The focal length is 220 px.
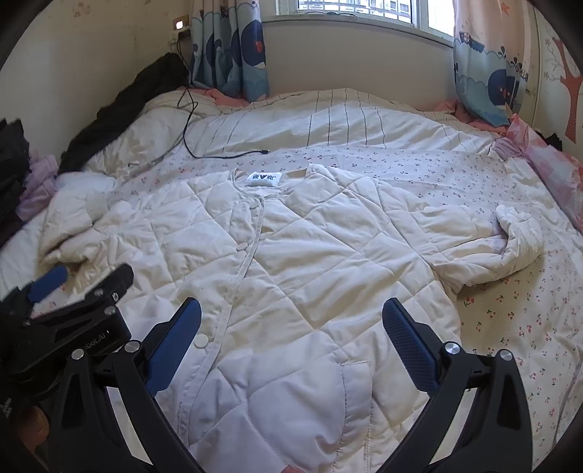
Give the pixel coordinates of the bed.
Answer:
[510, 320]

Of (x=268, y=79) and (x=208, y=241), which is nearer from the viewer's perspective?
(x=208, y=241)

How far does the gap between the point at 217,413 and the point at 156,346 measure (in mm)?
110

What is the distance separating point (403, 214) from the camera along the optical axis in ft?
0.976

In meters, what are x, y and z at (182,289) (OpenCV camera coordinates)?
(-0.120, 0.059, 0.225)

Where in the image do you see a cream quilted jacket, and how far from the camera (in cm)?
(306, 255), 26.2 cm

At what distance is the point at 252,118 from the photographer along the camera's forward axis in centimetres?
65.5

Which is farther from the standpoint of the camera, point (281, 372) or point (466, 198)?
point (466, 198)

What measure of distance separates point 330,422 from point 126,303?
24.2 cm

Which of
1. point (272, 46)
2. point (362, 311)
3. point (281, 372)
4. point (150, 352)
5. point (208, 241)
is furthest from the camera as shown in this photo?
point (272, 46)

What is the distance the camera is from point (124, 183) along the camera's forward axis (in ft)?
1.618

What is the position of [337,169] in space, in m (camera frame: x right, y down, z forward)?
(0.086, -0.124, 0.393)

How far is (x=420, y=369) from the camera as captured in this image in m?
0.066

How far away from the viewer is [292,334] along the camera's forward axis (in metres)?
0.196

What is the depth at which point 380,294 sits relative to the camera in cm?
21.1

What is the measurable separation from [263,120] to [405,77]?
721 mm

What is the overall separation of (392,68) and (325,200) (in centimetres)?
90.1

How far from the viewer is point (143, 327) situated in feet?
0.580

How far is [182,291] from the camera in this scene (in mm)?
224
